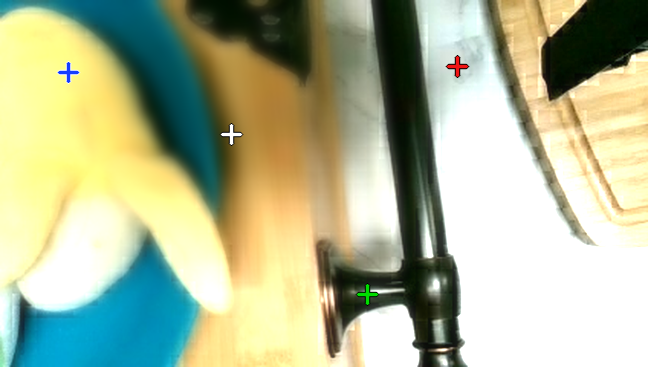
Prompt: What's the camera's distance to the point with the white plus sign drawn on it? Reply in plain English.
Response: Relative to the camera, the point with the white plus sign drawn on it sits at a depth of 0.193 metres.

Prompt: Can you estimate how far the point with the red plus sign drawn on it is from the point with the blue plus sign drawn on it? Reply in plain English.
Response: Measured in 3D, the distance from the point with the blue plus sign drawn on it to the point with the red plus sign drawn on it is 0.234 metres.

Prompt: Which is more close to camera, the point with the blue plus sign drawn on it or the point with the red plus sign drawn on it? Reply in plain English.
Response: Between the point with the red plus sign drawn on it and the point with the blue plus sign drawn on it, the nearer to the camera turns out to be the point with the blue plus sign drawn on it.

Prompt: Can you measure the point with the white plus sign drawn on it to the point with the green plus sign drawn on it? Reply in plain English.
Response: Measured point to point, the point with the white plus sign drawn on it and the point with the green plus sign drawn on it are 0.096 metres apart.

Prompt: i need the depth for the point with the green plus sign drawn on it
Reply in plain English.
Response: The depth of the point with the green plus sign drawn on it is 0.219 metres.

